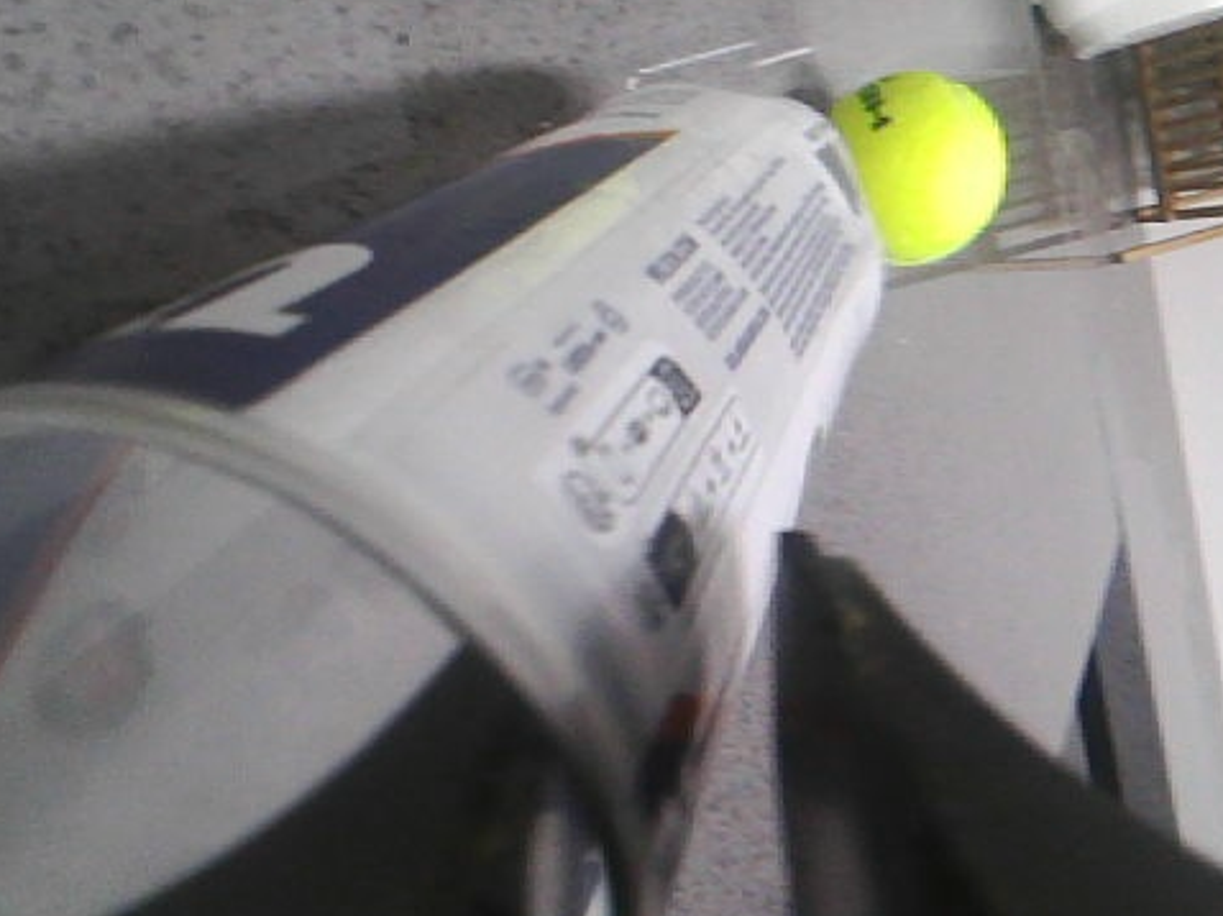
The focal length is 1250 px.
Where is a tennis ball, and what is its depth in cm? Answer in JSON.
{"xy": [922, 134], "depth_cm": 39.4}
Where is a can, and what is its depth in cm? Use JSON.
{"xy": [369, 651], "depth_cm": 16.4}
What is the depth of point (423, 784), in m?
0.080
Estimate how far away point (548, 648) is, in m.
0.092
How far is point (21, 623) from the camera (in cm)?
13.7
